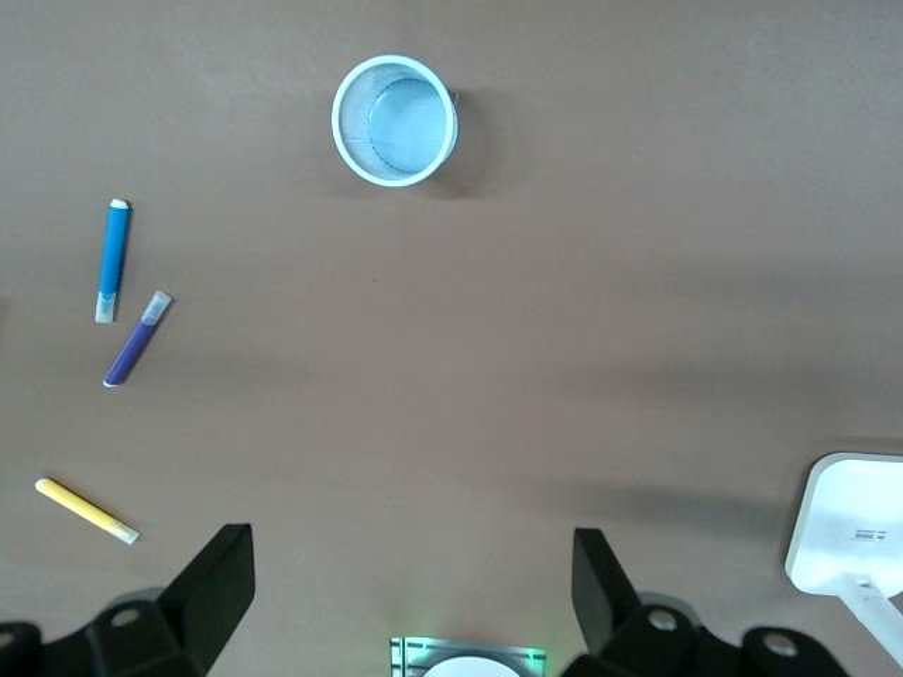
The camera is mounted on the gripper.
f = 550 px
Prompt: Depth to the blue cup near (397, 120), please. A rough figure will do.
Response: 0.48 m.

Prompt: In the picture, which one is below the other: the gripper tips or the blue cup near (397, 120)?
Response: The gripper tips.

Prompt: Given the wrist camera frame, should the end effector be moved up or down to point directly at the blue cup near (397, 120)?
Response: Up.

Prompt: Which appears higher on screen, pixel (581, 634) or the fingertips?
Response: The fingertips.

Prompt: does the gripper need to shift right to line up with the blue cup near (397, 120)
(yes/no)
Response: No.

